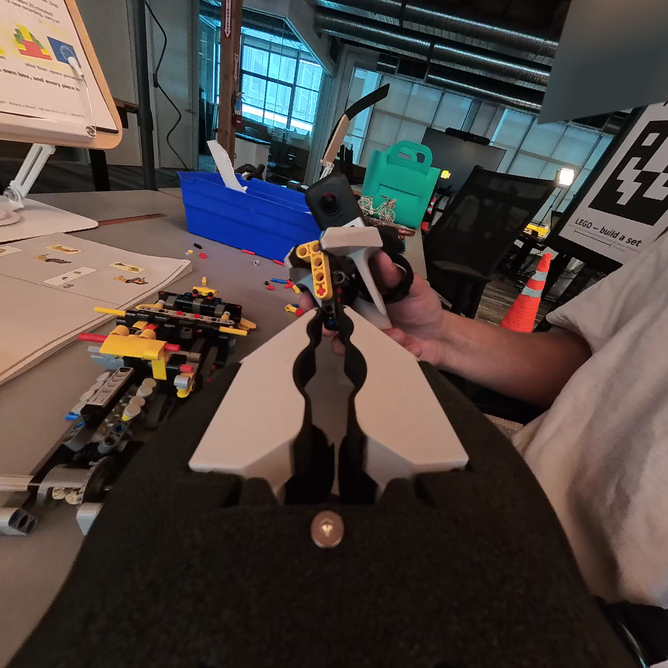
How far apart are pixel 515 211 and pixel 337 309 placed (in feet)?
4.09

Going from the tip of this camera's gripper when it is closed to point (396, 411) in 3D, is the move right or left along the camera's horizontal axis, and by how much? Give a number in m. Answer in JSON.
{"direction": "right", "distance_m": 0.017}

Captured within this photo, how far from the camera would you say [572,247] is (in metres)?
0.61

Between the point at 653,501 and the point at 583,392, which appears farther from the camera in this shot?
the point at 583,392

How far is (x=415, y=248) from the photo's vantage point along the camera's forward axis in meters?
0.97

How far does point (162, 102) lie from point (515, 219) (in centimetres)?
549.4

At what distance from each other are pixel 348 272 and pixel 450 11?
19.603ft

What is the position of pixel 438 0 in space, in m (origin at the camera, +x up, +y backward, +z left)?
(4.629, -3.887, -1.455)

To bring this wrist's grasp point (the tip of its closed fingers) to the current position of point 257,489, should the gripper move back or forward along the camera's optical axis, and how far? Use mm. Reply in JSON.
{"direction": "back", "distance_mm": 94}

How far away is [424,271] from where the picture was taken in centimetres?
75.0

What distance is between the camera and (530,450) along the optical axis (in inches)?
9.89

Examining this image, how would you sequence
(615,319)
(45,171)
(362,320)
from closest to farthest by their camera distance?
(362,320) → (615,319) → (45,171)

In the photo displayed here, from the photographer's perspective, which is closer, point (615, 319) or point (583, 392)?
point (583, 392)

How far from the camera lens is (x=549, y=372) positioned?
1.008 feet

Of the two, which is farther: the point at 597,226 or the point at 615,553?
the point at 597,226

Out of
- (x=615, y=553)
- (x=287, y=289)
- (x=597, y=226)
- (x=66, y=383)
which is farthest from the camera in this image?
(x=597, y=226)

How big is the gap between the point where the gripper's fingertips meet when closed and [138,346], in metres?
0.12

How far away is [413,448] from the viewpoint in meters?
0.07

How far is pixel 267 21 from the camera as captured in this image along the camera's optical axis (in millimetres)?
4518

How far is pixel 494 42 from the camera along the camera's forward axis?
4004mm

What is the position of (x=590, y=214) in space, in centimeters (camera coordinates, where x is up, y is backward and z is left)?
(25.0, -58.5, -53.7)

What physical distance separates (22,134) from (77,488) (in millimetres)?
420

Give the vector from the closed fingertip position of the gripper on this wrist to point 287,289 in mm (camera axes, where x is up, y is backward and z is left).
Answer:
(55, -287, 72)

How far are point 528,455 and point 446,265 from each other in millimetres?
841

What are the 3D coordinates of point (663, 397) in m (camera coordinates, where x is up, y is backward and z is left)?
(-0.041, -0.182, -0.214)

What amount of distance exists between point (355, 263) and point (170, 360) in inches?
5.50

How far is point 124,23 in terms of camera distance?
11.235 feet
